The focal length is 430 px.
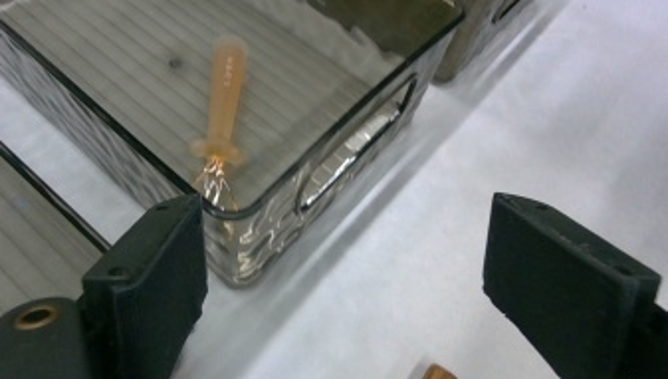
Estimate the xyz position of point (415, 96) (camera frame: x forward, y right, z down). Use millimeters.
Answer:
(225, 42, -48)

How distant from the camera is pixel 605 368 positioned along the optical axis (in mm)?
71

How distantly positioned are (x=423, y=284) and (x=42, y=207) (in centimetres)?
18.6

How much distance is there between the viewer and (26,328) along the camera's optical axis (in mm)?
59

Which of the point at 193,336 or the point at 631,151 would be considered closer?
the point at 193,336

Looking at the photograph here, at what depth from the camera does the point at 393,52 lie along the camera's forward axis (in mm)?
243

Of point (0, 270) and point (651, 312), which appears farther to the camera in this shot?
point (0, 270)

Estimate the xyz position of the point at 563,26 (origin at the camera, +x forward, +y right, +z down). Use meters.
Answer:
(0.337, 0.175, -0.124)

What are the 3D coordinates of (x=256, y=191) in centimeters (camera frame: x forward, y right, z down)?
(22.0, -4.0, 0.1)

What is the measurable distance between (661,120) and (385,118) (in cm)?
21.3

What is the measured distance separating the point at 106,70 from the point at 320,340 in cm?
19.5

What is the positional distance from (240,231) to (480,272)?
0.437 ft

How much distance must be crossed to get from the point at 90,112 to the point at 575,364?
15.9 cm

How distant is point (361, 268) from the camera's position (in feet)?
0.687

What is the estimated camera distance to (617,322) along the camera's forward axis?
0.222 ft

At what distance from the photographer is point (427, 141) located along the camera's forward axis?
25.7 cm

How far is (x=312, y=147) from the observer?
5.78 inches

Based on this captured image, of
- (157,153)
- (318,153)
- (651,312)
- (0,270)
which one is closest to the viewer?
(651,312)

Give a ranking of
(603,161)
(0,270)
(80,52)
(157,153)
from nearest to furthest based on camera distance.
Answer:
(0,270) < (157,153) < (80,52) < (603,161)

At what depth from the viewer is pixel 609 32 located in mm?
342

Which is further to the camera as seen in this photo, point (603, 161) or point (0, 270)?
point (603, 161)

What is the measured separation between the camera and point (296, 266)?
0.204 meters

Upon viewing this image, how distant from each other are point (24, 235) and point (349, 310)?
154 millimetres
